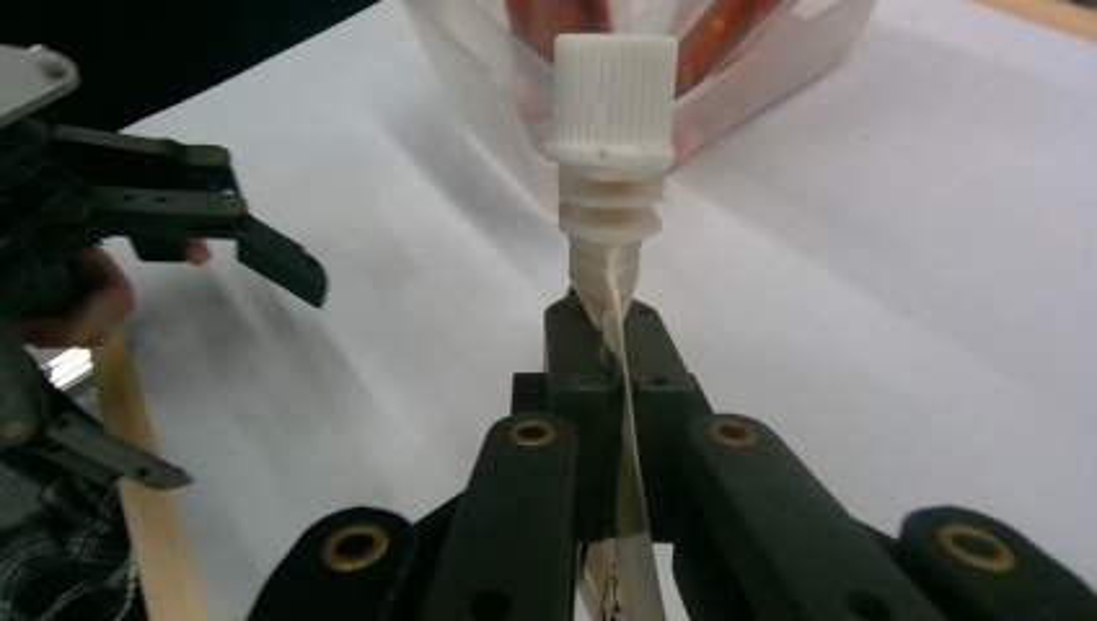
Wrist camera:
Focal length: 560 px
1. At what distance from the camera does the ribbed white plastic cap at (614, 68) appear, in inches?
3.4 inches
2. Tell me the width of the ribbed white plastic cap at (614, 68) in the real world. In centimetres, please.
1.9 centimetres
